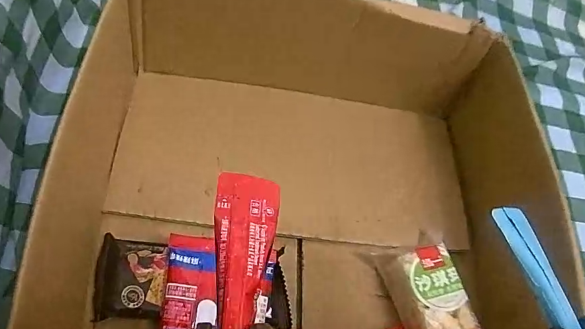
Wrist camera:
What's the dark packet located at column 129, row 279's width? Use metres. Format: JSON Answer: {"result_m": 0.043}
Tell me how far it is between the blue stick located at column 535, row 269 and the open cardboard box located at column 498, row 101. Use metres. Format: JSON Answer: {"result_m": 0.195}
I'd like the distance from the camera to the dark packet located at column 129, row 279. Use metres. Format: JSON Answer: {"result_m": 0.287}
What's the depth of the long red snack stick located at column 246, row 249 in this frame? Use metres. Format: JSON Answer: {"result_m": 0.167}
